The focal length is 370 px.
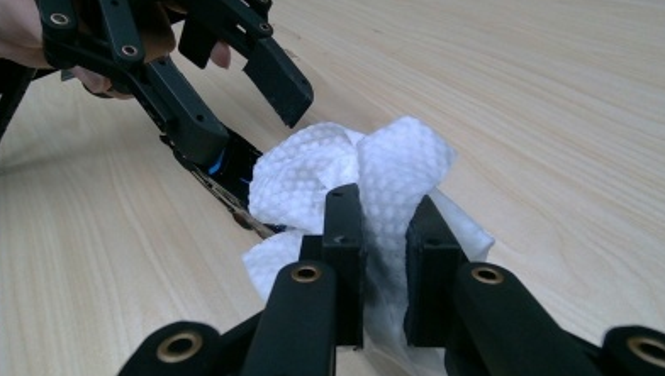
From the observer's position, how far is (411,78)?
0.29m

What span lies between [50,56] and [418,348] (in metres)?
0.16

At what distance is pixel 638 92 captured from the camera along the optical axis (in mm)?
240

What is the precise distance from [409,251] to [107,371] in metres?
0.16

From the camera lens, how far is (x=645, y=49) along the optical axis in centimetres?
27.1

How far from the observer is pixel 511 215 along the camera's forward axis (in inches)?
7.54

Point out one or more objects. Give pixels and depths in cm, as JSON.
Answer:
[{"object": "car", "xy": [229, 166], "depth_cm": 17.8}, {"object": "crumpled white wipe", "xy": [360, 170], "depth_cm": 9.3}]

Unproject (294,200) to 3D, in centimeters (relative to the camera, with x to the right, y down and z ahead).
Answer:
(-1.0, 0.3, 9.4)

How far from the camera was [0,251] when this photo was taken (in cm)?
23.2

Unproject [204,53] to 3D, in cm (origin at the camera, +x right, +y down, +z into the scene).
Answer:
(-7.3, -7.7, 21.0)

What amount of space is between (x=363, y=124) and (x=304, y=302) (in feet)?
0.70

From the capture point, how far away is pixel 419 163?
0.302 ft

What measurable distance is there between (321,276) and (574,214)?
17.4cm

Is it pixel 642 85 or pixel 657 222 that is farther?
pixel 642 85

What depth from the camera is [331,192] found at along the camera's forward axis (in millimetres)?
91

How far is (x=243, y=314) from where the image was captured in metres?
0.18

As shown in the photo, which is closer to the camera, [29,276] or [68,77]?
[29,276]
